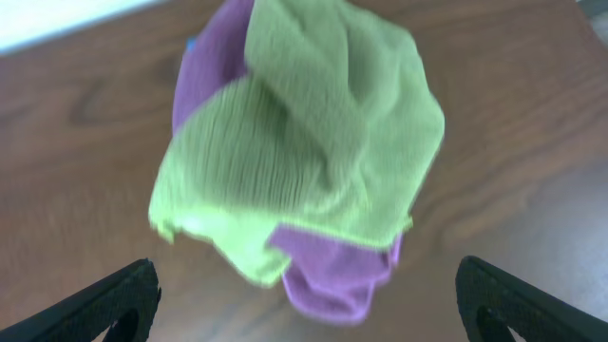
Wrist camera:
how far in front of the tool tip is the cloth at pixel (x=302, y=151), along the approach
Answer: 94 mm.
